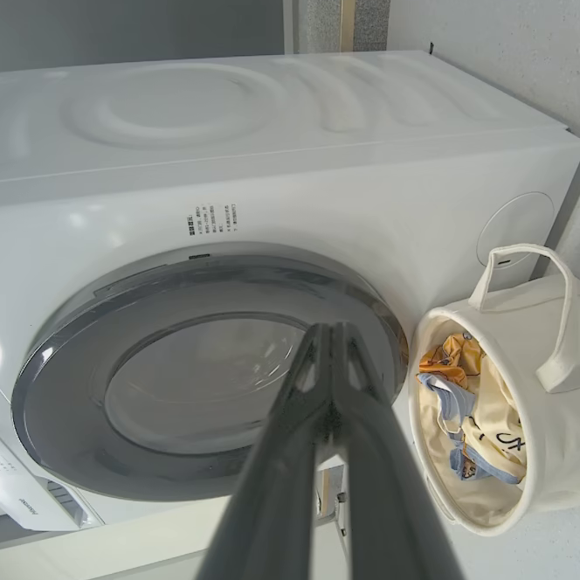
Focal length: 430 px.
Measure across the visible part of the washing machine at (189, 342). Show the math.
Real span: about 66.4 cm
Endpoints: (168, 62), (201, 499)
Span in pixels = sqrt((201 - 168)^2 + (499 - 62)^2) = 438 px
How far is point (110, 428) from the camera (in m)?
0.56
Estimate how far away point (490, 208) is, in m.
0.50
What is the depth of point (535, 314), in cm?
49.1
